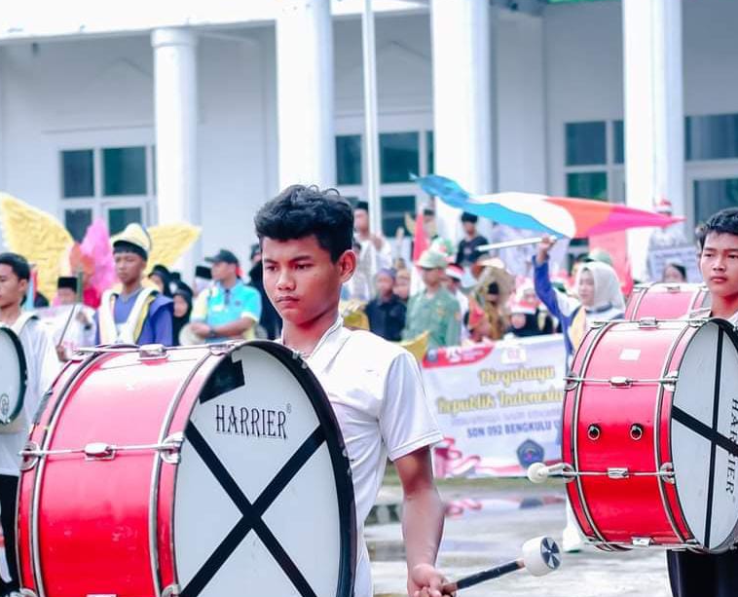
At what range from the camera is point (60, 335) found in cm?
1432

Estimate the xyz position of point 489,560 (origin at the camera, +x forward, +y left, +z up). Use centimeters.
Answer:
(1144, -68, -148)

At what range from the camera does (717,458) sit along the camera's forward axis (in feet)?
21.3

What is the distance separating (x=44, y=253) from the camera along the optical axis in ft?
56.9

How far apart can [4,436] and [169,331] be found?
5.26ft

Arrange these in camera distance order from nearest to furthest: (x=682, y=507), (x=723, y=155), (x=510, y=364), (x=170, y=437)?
1. (x=170, y=437)
2. (x=682, y=507)
3. (x=510, y=364)
4. (x=723, y=155)

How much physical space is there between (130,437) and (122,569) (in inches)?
10.9

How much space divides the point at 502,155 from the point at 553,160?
796 millimetres

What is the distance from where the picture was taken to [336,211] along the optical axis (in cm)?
462

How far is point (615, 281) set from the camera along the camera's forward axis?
11487 millimetres

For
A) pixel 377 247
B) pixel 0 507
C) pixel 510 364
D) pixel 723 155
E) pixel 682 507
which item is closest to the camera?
pixel 682 507

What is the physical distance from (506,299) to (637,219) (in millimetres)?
1796

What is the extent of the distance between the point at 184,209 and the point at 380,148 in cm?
373

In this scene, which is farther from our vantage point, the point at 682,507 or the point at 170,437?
the point at 682,507

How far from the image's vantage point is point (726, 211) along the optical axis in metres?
7.05

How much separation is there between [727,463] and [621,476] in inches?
13.7

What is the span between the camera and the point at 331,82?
27.3 meters

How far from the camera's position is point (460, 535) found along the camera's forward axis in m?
12.7

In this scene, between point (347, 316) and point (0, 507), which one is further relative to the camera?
point (347, 316)

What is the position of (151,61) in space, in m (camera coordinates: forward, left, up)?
(34.45, 3.71, 4.03)

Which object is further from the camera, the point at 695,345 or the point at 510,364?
the point at 510,364

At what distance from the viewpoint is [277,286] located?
4612 mm

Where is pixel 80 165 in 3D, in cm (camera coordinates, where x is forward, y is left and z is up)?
(3524, 503, 232)
